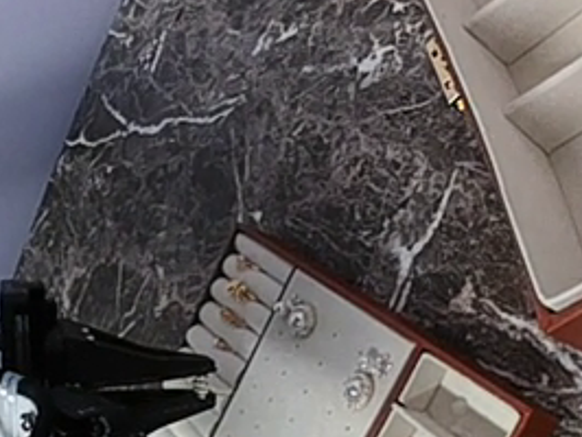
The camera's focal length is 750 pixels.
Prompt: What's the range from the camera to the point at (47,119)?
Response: 74.3 cm

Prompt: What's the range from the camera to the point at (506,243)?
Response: 30.6 cm

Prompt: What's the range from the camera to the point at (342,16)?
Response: 43.8 cm

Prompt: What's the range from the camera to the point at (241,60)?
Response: 51.0 cm

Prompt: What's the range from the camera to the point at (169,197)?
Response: 52.3 cm

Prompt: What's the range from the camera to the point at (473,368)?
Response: 27.6 cm

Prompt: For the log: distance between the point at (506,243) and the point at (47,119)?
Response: 56.6 cm

